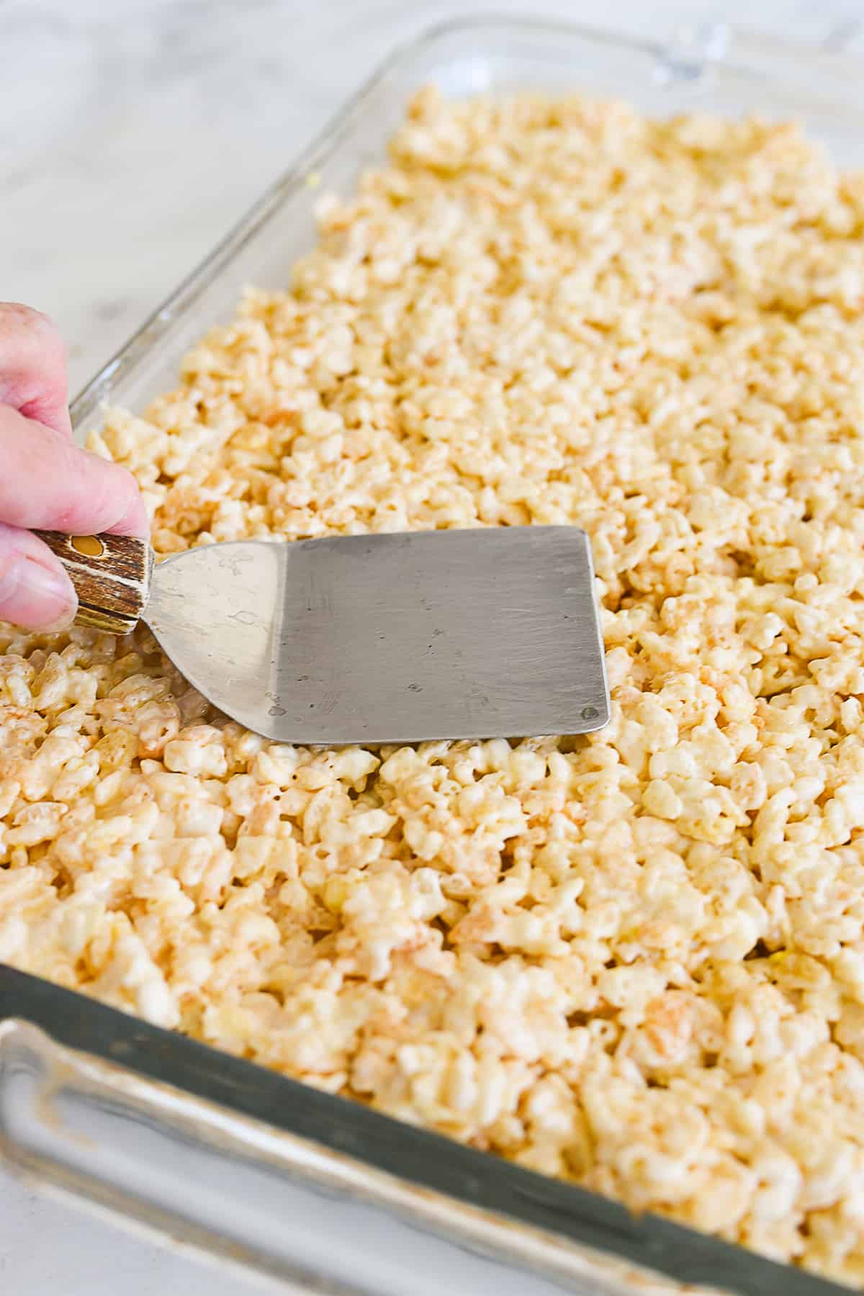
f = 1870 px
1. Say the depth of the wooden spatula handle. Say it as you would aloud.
Forty-five centimetres
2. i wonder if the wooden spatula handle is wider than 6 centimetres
No
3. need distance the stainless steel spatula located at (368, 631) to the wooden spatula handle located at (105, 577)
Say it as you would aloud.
Seven centimetres
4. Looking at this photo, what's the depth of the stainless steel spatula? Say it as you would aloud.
Forty-seven centimetres
